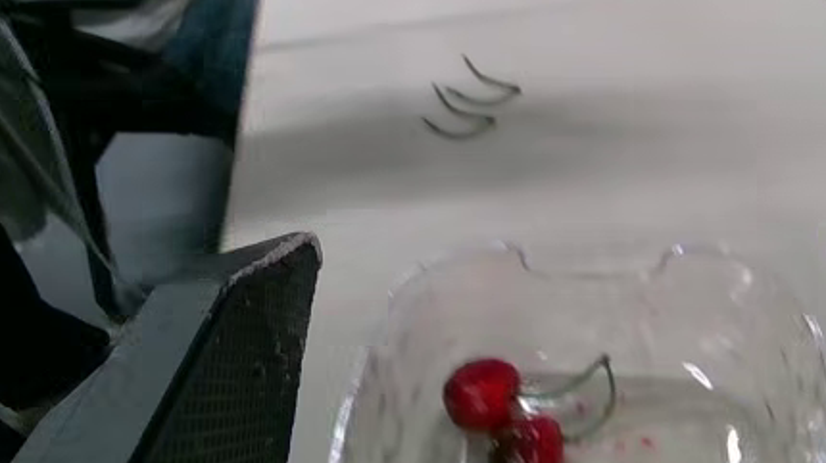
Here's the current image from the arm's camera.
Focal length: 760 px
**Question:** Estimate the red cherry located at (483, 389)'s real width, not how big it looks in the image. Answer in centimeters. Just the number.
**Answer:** 2.8

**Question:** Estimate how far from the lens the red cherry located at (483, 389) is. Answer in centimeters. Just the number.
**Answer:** 29.9

